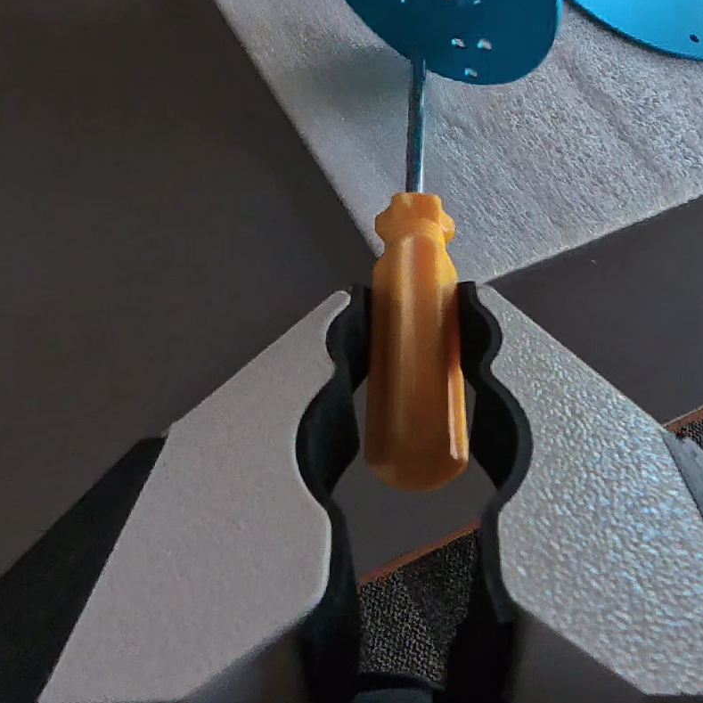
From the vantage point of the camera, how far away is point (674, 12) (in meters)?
0.282

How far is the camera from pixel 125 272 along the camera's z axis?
0.182m

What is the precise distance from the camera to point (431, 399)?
0.121 meters

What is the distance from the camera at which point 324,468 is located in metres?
0.102

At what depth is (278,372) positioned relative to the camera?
0.108 m

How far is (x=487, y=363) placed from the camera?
107 mm

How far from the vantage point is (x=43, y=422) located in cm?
16.2

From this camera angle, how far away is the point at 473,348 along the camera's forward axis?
0.398ft
